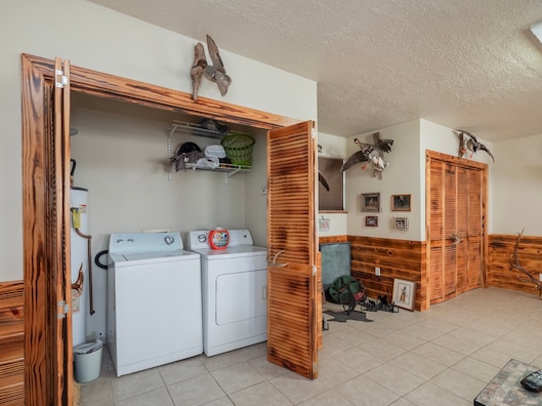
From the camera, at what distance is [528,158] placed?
462cm

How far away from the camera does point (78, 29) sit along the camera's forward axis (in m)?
1.69

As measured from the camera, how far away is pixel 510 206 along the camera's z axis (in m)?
4.79

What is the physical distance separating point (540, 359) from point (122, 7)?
417 centimetres

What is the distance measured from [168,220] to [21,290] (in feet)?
5.43

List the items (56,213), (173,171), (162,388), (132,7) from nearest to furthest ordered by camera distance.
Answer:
(56,213)
(132,7)
(162,388)
(173,171)

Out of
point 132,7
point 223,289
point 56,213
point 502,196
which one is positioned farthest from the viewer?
point 502,196

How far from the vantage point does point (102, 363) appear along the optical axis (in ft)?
8.06

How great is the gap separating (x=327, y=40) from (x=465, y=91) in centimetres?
178

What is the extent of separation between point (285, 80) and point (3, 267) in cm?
232

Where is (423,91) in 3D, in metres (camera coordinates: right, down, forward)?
(1.54, -1.12, 2.97)

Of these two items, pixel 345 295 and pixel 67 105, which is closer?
pixel 67 105

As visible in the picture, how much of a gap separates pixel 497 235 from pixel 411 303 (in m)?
2.43

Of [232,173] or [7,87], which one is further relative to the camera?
[232,173]

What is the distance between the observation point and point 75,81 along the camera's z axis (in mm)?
1664

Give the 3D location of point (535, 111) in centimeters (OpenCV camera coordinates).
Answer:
(317, -110, 352)

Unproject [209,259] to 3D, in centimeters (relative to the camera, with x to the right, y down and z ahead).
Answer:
(-54, 50, 253)

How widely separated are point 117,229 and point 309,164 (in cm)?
200

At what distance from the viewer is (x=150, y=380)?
220cm

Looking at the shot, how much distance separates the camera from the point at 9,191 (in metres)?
1.51

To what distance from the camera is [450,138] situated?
4.25 metres

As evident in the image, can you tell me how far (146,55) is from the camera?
6.21 feet

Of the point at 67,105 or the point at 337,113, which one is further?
the point at 337,113
